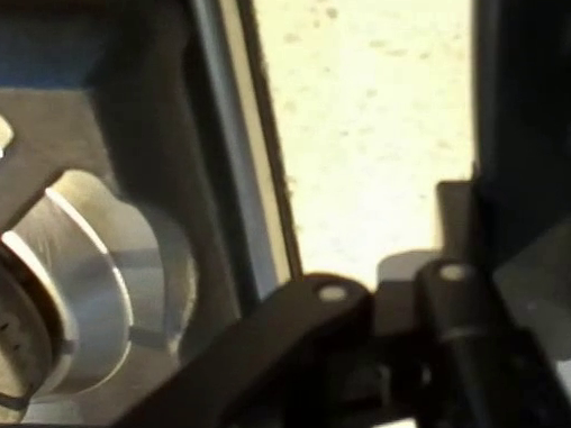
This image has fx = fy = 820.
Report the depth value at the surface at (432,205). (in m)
Roughly 0.211 m.

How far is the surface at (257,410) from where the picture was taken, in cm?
Roughly 10.0 cm.

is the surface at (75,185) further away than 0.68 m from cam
No.

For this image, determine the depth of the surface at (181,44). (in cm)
Roughly 17.2 cm.

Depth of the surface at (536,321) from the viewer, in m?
Roughly 0.173 m.

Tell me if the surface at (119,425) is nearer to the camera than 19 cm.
Yes.

